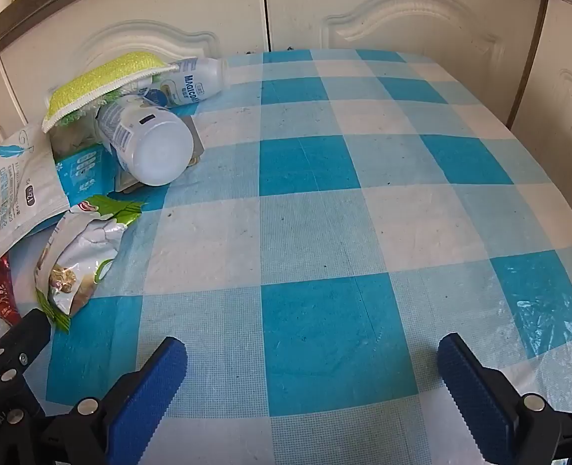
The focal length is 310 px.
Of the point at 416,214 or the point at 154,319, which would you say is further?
the point at 416,214

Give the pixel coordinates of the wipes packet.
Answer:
(8, 193)

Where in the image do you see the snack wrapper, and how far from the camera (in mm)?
(77, 258), 122 mm

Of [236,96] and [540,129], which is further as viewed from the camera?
[540,129]

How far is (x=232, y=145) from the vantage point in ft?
0.655

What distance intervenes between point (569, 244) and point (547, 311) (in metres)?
0.061

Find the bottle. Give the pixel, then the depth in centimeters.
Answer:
(147,138), 13.5 centimeters

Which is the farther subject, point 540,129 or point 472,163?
point 540,129

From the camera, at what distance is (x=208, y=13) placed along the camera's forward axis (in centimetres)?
29.3

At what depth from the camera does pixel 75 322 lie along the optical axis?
0.122m

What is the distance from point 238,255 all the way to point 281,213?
0.032 metres

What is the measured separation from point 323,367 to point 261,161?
0.415ft

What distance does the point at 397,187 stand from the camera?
164 millimetres

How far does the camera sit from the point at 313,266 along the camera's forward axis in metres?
0.134

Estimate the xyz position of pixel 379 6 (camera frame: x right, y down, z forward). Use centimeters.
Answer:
(10.7, -28.6, 29.4)

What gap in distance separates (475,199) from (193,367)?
171 millimetres

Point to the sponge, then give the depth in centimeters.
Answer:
(102, 83), 15.4 centimeters

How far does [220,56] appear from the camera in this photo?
0.342 meters

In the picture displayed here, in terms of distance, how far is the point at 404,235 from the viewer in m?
0.142

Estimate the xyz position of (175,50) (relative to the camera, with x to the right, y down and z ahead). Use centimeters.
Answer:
(-14.5, -23.3, 32.4)

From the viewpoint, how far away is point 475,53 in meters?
0.331
